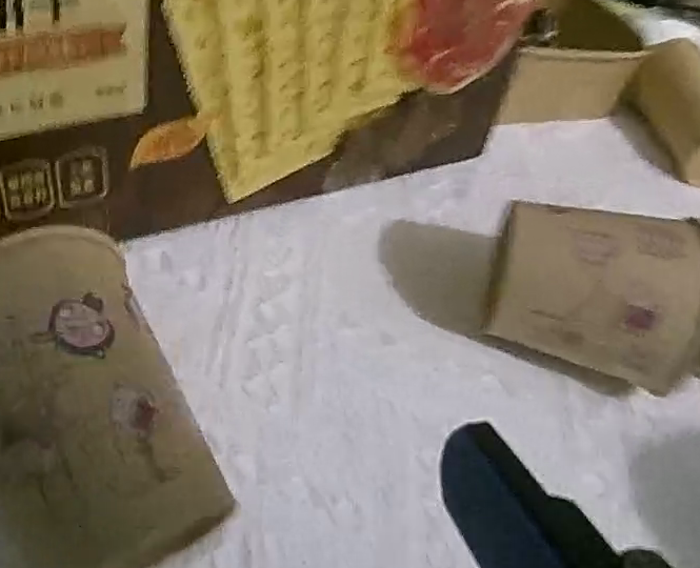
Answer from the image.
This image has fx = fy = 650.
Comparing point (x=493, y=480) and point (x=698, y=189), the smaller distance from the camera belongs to point (x=493, y=480).
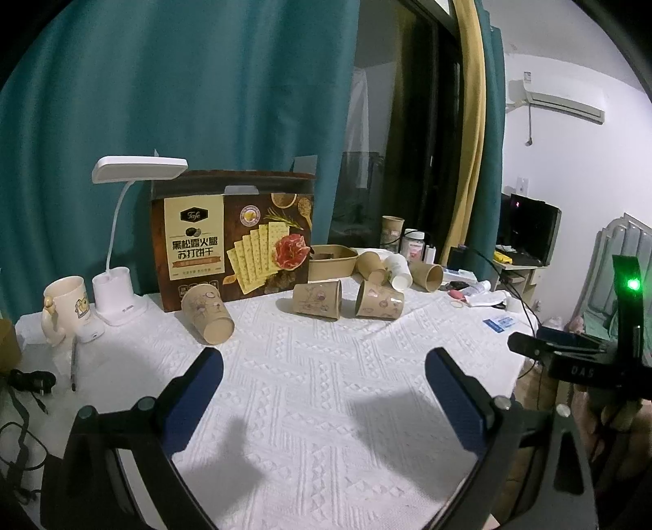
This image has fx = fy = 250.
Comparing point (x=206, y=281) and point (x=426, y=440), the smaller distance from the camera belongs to point (x=426, y=440).
